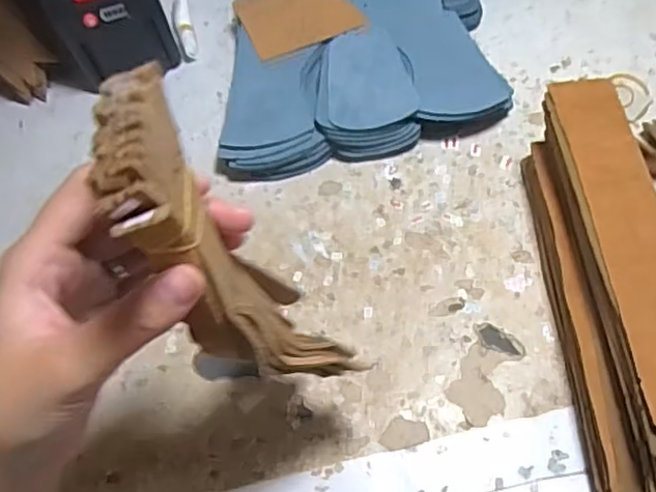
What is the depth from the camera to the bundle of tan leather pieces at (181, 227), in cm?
25.5
